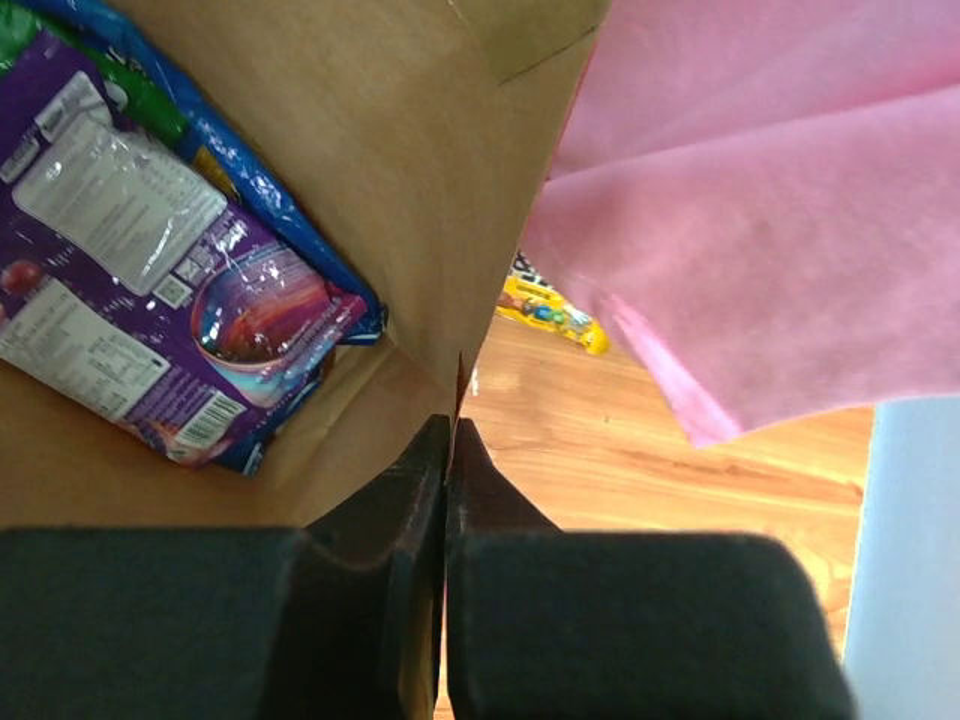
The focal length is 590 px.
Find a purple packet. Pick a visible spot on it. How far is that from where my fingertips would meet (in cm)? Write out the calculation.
Where the fingertips would meet: at (450, 433), depth ≈ 14.9 cm
Purple packet: at (152, 300), depth ≈ 26.2 cm
Ahead = object depth - fingertip depth = 26.2 - 14.9 = 11.3 cm
Right of the fingertips ≈ -14.0 cm
Down from the fingertips ≈ -4.5 cm
Distance = √(ahead² + right² + down²) = √(11.3² + (-14.0)² + (-4.5)²) = 18.5 cm
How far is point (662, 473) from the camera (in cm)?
44.7
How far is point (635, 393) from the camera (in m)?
0.44
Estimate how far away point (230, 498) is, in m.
0.29
